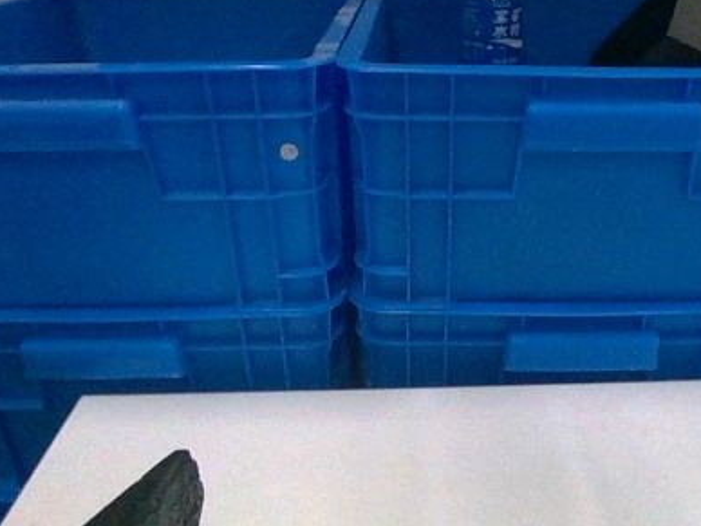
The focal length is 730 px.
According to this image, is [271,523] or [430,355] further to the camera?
[430,355]

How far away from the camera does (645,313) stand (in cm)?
46.8

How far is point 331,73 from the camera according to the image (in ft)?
1.409

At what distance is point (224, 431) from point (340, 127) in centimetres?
20.2

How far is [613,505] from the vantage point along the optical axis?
0.384 m

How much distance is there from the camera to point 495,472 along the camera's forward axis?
41.5cm

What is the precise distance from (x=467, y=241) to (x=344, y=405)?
13.4cm

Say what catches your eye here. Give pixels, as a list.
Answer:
- water bottle (490, 9)

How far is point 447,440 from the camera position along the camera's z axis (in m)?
0.442

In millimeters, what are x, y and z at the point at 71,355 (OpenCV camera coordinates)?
(-180, 61, 497)

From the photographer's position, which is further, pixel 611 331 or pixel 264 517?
pixel 611 331

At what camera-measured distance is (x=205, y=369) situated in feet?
1.668

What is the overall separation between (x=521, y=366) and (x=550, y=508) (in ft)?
0.387

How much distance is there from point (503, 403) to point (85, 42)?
0.578 metres

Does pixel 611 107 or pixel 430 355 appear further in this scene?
pixel 430 355

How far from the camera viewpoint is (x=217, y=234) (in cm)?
46.2

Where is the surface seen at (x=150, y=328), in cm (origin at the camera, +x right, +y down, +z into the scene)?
(-12.9, 4.3, 49.4)

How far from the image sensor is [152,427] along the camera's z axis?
1.546 ft
